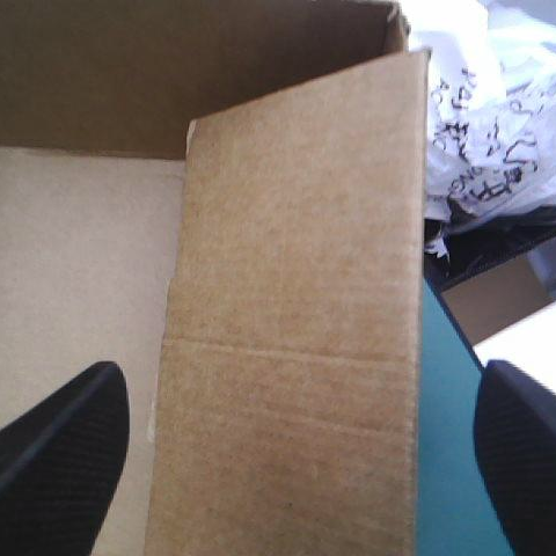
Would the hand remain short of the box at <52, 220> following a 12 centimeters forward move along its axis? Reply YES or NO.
YES.
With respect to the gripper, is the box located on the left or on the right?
Left.
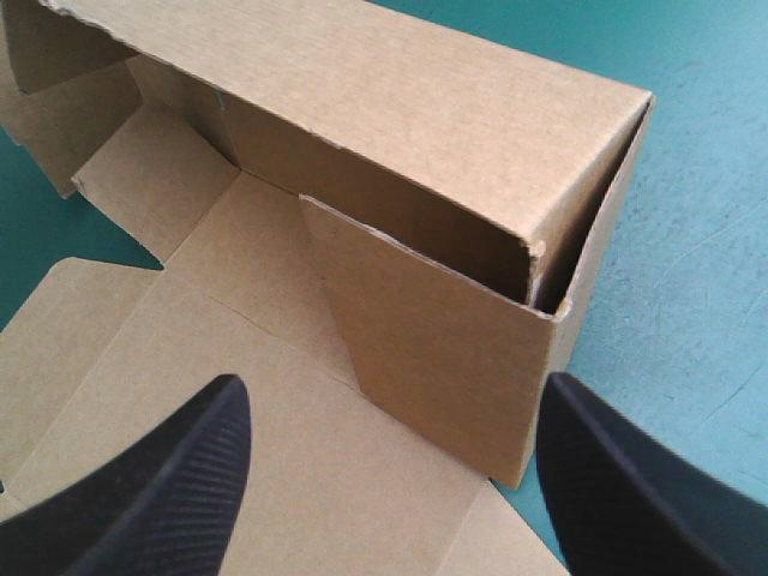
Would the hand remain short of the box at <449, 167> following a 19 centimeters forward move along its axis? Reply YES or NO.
NO.
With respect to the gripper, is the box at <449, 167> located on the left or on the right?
Right.
